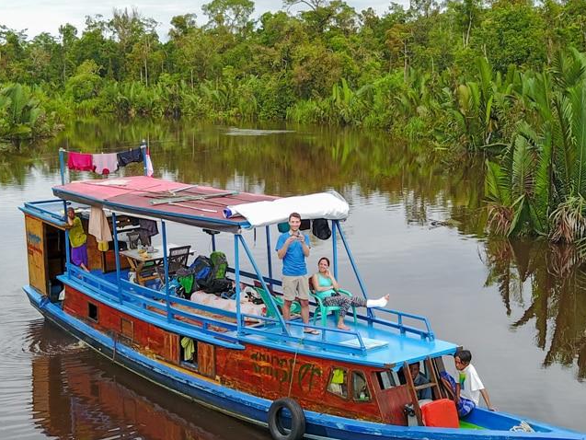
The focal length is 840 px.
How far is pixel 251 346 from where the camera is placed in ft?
31.6

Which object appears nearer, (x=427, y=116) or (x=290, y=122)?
(x=427, y=116)

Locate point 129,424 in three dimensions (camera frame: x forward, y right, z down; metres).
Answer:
(10.34, -2.05, 2.56)

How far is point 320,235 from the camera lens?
34.6 ft

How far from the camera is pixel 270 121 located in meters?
61.3

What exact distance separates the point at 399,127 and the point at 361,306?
3580 centimetres

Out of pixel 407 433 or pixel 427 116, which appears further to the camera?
pixel 427 116

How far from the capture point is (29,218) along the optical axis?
13.9m

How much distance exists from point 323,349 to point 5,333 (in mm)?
6743

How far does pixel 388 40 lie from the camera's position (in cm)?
6551

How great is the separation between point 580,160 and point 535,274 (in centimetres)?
244

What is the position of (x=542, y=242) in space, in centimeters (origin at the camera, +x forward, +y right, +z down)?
(1899, 558, 51)

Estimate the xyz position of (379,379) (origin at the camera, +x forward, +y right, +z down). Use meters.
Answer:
(8.74, 0.90, 1.67)

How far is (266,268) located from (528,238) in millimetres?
6447

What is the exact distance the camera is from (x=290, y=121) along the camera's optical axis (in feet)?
195

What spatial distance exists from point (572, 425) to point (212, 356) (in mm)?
4406

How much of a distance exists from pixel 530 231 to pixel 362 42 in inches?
1905

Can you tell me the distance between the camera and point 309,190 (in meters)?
27.6

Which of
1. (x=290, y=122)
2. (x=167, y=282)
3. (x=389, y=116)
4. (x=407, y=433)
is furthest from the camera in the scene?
(x=290, y=122)

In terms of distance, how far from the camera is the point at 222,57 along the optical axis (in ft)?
250

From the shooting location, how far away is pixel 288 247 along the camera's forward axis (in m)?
9.94

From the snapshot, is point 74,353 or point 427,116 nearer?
point 74,353

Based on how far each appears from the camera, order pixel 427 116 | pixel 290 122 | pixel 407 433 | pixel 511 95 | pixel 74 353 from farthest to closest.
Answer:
1. pixel 290 122
2. pixel 427 116
3. pixel 511 95
4. pixel 74 353
5. pixel 407 433
